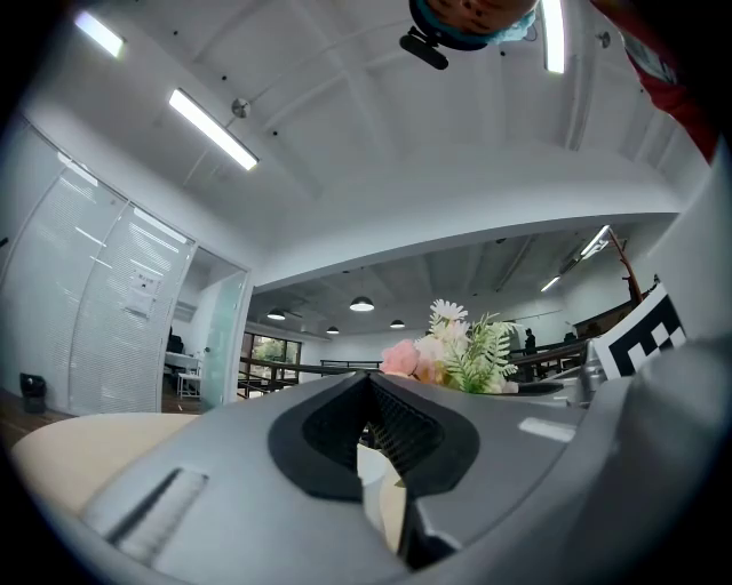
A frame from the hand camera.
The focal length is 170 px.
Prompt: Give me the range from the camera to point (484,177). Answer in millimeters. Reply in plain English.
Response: The distance from the camera to point (484,177) is 1596 millimeters.

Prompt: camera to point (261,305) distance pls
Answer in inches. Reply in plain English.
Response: From the lens, point (261,305) is about 208.4 inches away.

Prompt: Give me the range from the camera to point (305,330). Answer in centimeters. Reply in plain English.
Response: The range from the camera to point (305,330) is 583.9 centimeters.

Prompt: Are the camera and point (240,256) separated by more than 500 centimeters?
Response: nope

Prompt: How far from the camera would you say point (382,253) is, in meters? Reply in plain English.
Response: Point (382,253) lies at roughly 1.845 meters from the camera.

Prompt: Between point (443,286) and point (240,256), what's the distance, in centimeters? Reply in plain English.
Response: The distance separating point (443,286) and point (240,256) is roughly 622.4 centimeters.

